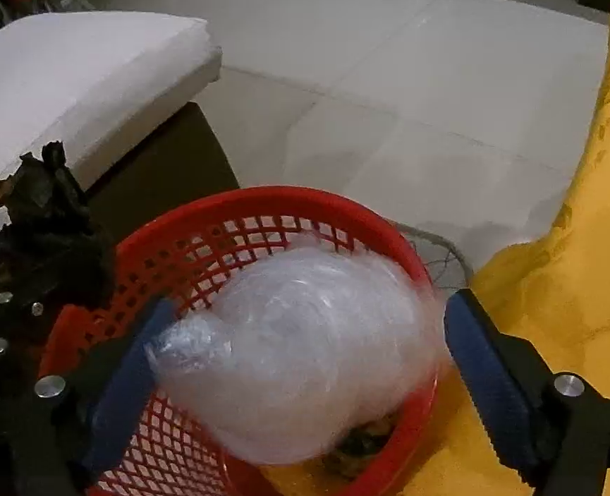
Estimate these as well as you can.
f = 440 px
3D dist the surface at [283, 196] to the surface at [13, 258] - 15 centimetres
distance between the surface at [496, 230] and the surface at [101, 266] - 63 centimetres
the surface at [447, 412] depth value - 17 centimetres
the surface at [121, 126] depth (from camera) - 41 centimetres
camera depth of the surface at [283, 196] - 25 centimetres
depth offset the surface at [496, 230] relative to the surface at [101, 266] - 49 centimetres
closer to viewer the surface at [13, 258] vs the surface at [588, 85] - The surface at [13, 258]
